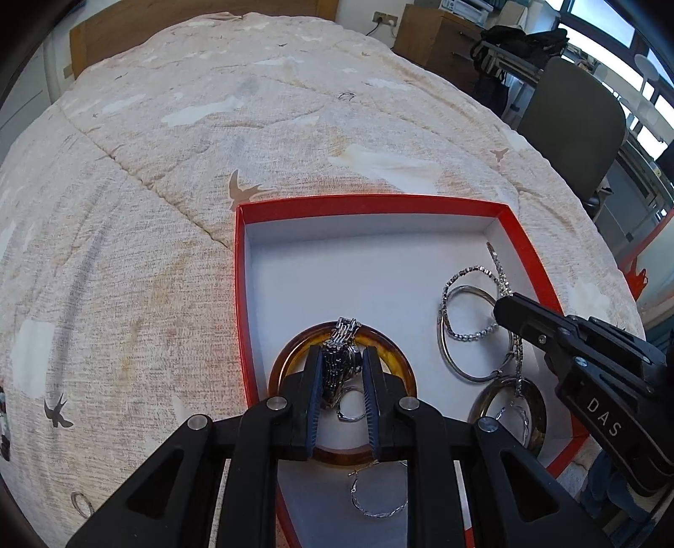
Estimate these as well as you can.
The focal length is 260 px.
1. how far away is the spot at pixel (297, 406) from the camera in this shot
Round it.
Its depth is about 3 inches.
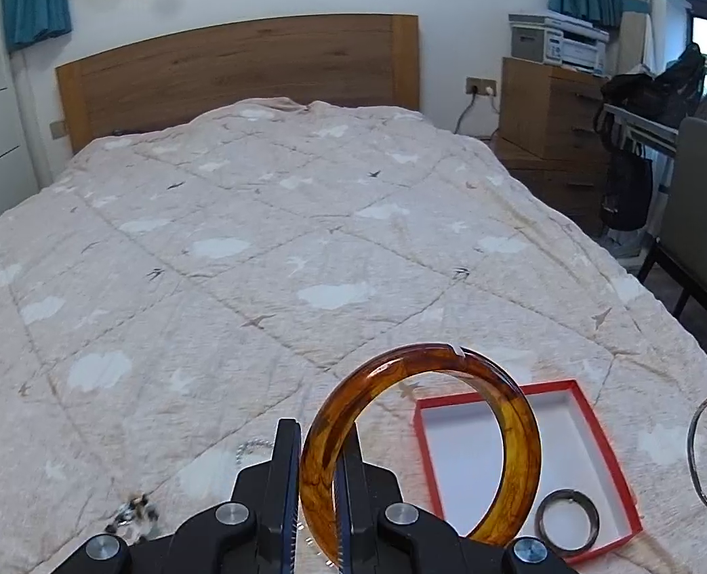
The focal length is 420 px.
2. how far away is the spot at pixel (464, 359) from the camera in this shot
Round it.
Its depth is about 4 inches.
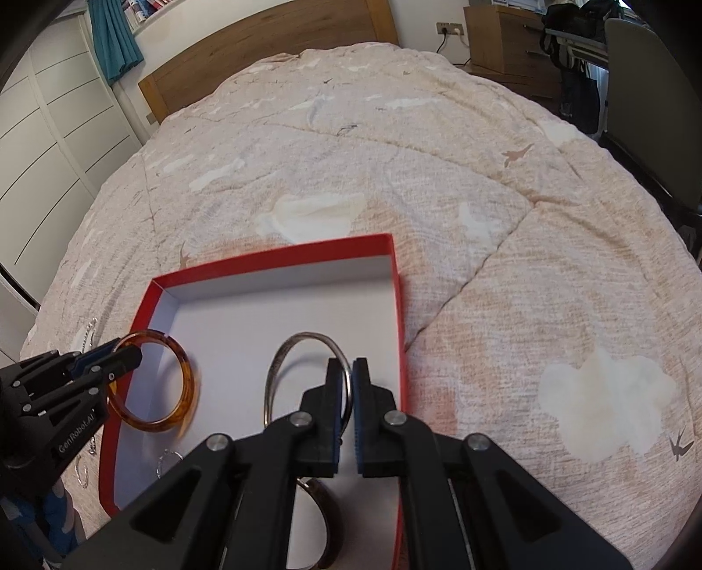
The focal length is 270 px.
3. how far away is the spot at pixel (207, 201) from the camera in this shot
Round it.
Its depth is about 12 inches.
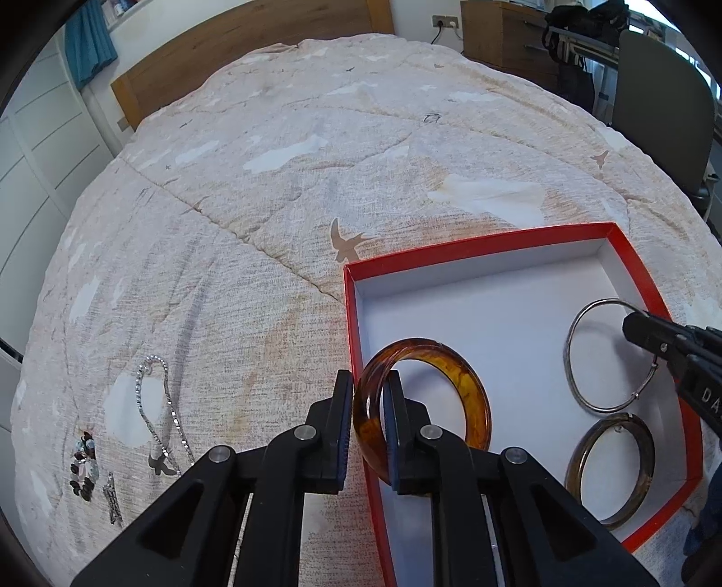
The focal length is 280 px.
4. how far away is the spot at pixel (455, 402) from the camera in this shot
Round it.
Its depth is about 5 inches.
